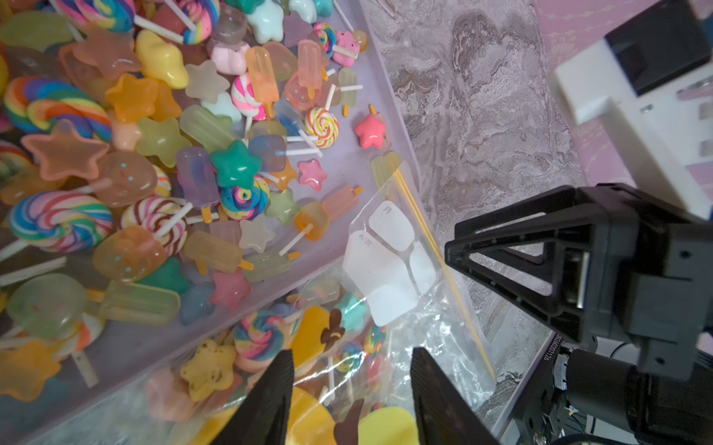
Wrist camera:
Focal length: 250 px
1. Give the horizontal offset in the image from the fingertips to the lilac tray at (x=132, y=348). Tell me briefly.
105 mm left, roughly.
2. In this picture, how far from the camera is the lilac tray? Tell me briefly.
Roughly 118 mm.
